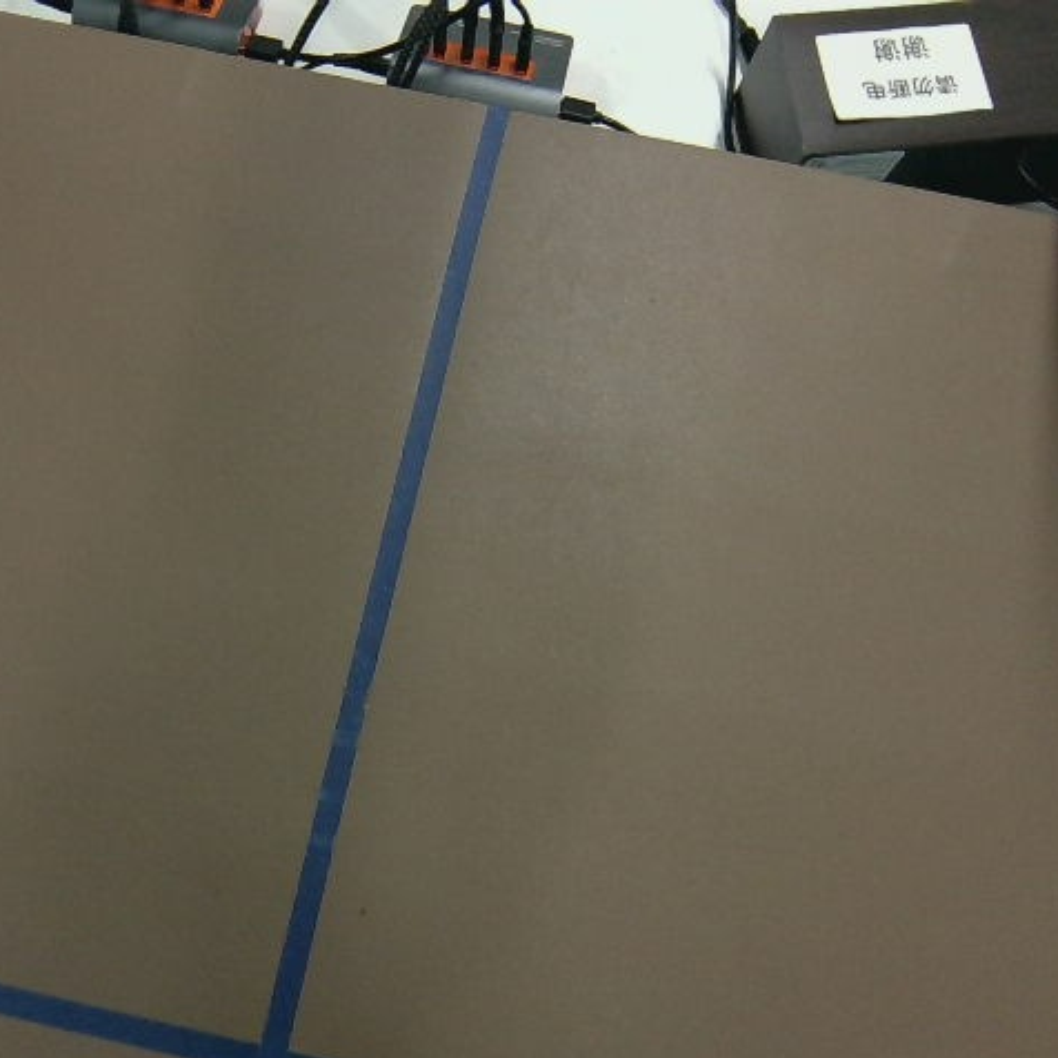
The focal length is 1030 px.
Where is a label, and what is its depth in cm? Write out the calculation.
Pixel: (912, 72)
Opposite edges: (826, 79), (981, 66)
Apparent size = √((981 − 826)² + (79 − 66)²) = 156 px
Actual size ≈ 7.9 cm
Distance from the camera = focal length × actual size / apparent size = 1030 × 7.9 / 156 = 52.2 cm
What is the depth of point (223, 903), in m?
0.380
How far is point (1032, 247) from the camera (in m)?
0.447
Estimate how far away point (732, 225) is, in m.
0.448
